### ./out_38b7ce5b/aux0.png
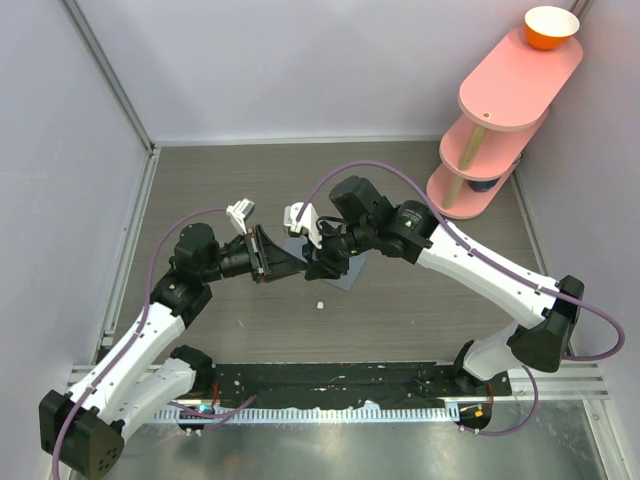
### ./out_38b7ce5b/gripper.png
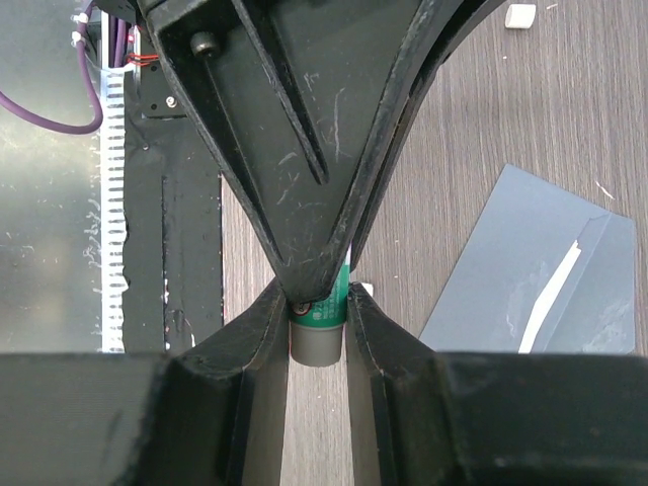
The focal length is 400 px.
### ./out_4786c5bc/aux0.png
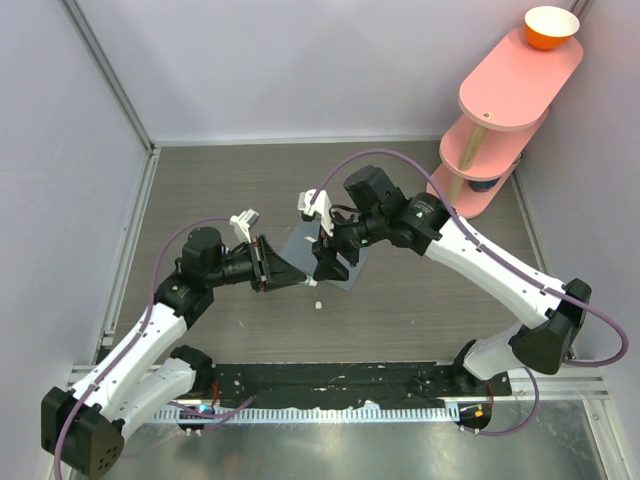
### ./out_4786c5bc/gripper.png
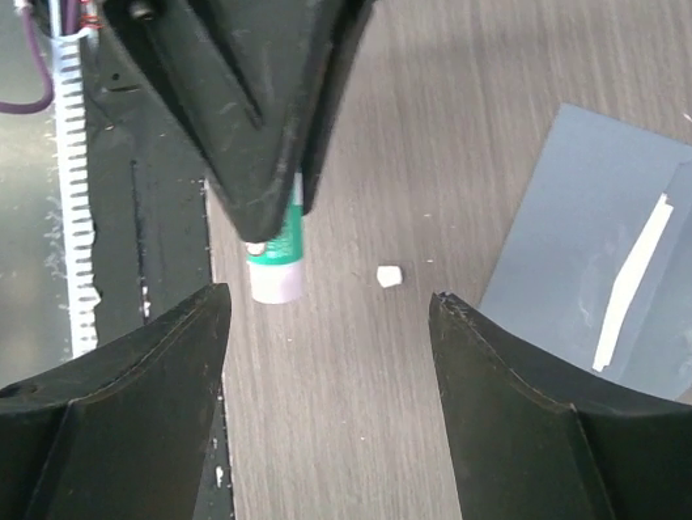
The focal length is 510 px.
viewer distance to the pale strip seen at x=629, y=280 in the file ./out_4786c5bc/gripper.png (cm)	36.9
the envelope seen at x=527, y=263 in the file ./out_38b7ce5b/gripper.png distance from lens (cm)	37.5
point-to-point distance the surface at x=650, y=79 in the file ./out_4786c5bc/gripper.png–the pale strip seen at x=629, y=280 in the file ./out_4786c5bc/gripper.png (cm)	14.8
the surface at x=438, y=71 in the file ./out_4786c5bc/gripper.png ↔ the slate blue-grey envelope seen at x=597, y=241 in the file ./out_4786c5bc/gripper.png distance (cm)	17.3
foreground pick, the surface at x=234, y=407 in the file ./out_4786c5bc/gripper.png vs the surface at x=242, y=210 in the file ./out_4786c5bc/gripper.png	surface at x=242, y=210 in the file ./out_4786c5bc/gripper.png
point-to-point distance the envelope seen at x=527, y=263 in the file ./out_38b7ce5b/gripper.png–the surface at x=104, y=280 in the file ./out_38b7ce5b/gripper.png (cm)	42.1
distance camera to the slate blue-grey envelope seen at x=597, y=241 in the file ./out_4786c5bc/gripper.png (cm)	37.3
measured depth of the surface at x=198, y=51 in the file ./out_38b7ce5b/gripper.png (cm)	9.9
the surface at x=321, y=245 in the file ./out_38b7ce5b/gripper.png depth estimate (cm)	10.8
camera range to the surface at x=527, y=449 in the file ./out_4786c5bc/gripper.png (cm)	7.7
